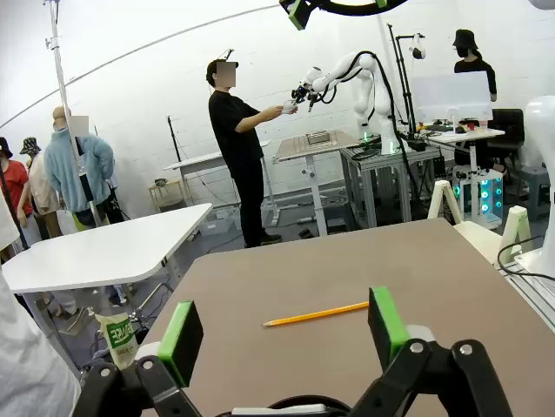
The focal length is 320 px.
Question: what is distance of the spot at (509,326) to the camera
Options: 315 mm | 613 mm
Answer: 315 mm

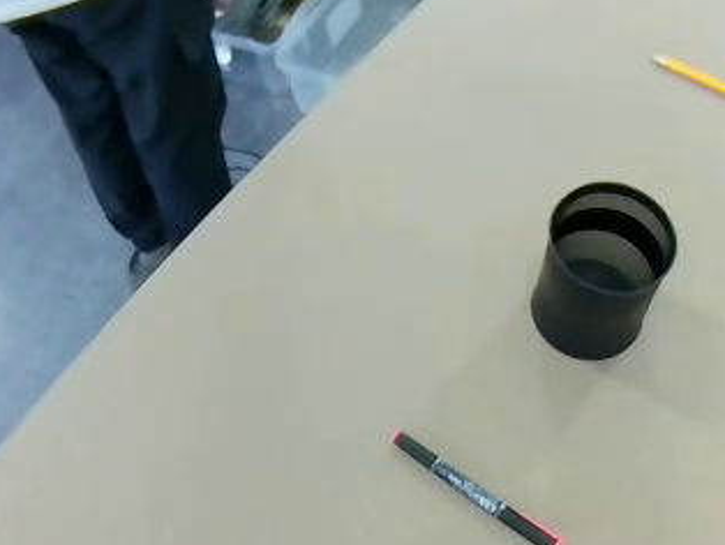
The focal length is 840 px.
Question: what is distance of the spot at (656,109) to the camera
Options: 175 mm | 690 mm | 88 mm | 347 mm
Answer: 690 mm

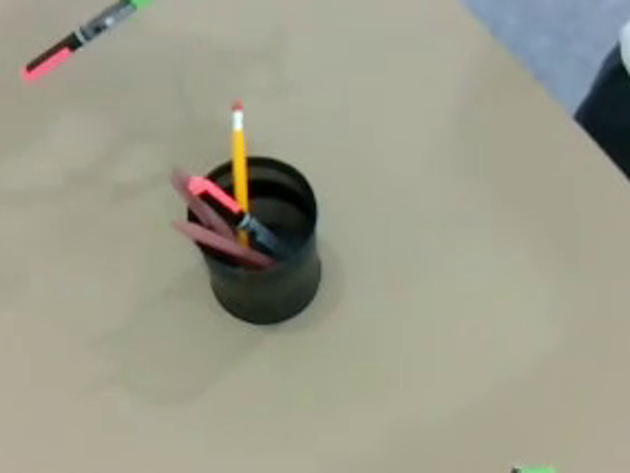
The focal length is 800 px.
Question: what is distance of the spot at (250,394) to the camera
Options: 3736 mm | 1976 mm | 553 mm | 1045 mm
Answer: 553 mm

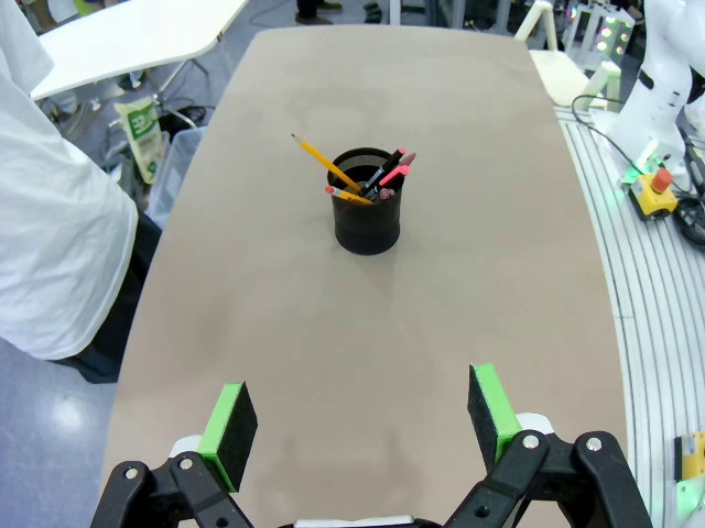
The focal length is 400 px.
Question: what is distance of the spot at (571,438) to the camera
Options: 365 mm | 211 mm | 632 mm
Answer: 365 mm

